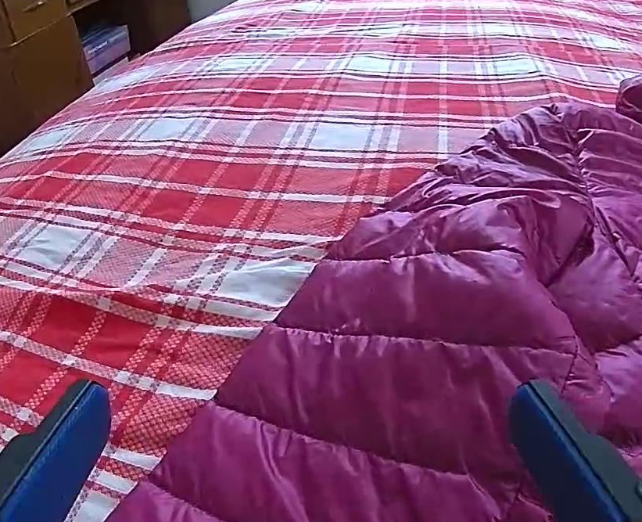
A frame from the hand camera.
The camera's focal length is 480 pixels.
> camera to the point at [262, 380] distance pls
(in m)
0.187 metres.
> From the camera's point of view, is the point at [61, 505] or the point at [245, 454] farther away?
The point at [245, 454].
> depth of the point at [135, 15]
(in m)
1.710 metres.
